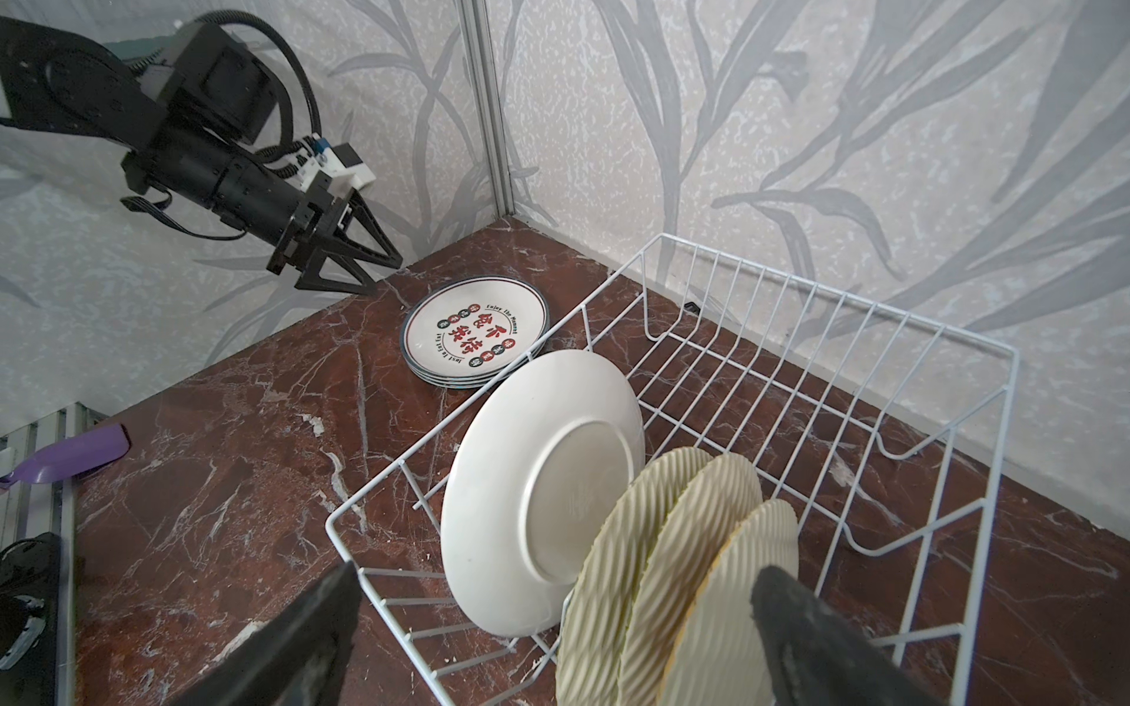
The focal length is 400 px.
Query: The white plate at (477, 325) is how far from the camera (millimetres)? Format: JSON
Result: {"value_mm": 560}
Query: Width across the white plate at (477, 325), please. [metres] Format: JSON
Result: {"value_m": 0.200}
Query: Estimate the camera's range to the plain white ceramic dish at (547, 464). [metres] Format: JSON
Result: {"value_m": 0.263}
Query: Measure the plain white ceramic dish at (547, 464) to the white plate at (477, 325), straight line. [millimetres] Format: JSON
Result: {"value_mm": 332}
